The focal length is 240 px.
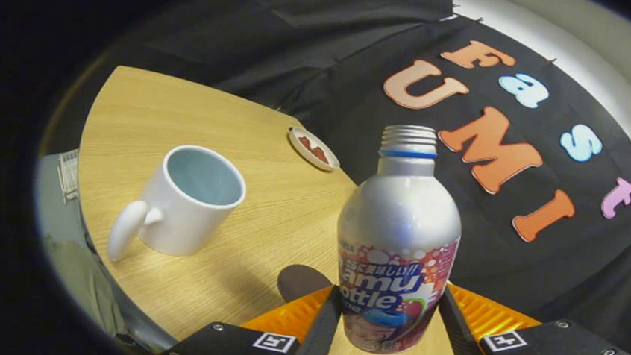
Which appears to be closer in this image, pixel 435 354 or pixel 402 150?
pixel 402 150

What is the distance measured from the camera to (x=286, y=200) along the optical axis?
0.424 meters

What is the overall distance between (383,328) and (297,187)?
0.414m

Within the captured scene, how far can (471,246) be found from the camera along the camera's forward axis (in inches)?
25.39

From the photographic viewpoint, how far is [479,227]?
2.123 ft

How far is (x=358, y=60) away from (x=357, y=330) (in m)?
1.176

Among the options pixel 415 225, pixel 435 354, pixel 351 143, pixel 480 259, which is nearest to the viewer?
pixel 415 225

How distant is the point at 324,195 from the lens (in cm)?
58.3

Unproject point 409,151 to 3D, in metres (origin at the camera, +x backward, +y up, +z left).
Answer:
(-0.105, 0.014, -0.043)

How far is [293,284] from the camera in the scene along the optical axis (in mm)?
264

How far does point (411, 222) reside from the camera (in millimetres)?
96

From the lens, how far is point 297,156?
2.204 feet

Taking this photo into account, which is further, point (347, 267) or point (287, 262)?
point (287, 262)

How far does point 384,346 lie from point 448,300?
5.5cm

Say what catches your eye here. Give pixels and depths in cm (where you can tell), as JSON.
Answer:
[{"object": "bottle", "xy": [398, 239], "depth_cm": 9.5}, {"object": "wooden table", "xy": [212, 269]}]

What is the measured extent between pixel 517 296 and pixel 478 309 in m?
0.836

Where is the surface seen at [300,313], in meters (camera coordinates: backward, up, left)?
(-0.107, -0.080, 0.013)

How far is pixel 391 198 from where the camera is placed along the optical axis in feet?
0.340
